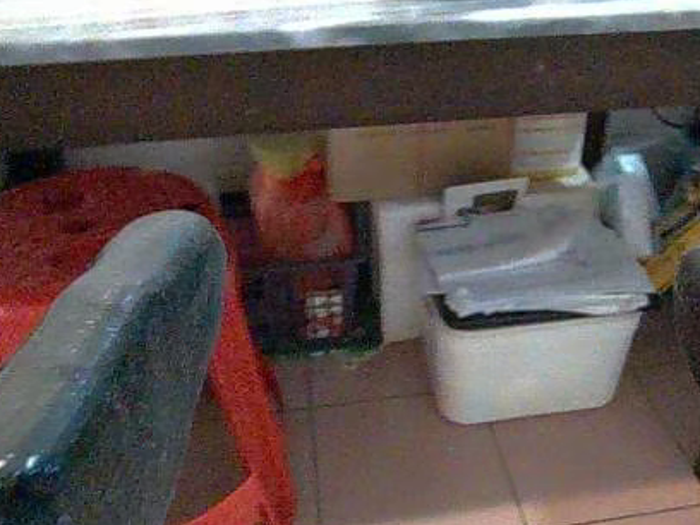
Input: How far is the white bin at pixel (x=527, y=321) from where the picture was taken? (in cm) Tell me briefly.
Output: Around 98.2 cm.
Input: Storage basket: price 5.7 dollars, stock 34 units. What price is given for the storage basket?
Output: The storage basket's price is given as 5.7 dollars.
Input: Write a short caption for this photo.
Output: Clutter stored under a table
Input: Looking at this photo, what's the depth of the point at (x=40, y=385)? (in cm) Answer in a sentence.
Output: The point at (x=40, y=385) sits about 6.5 cm away.
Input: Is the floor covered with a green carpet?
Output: No, it's tiled.
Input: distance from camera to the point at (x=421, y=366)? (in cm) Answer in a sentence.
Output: The camera is 122.9 cm from the point at (x=421, y=366).
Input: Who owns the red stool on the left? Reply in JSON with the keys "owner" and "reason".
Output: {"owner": null, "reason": "The photo can't show who owns it."}
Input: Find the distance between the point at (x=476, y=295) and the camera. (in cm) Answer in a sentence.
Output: That's 96.8 cm.
